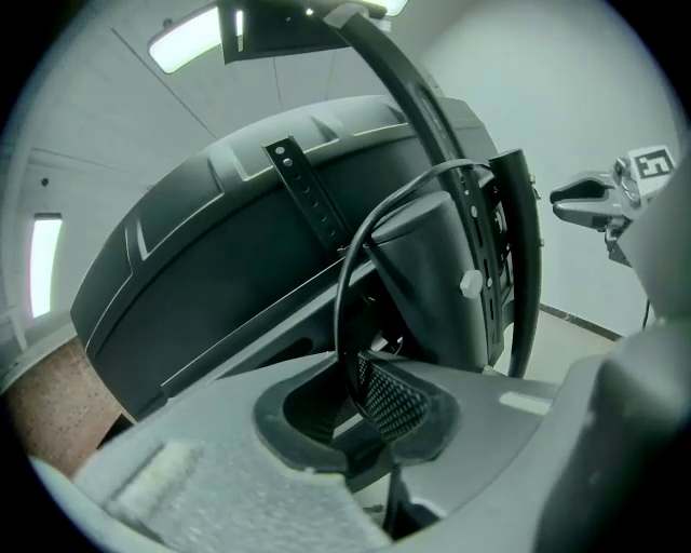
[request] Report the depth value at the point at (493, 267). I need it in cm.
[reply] 16.6 centimeters
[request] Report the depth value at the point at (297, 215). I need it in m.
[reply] 0.164 meters
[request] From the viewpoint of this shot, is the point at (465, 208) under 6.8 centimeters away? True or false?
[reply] False
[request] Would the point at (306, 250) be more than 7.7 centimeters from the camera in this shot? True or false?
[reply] True
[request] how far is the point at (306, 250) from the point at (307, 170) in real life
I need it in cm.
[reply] 7.9 centimeters
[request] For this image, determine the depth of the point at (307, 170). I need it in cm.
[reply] 13.5 centimeters
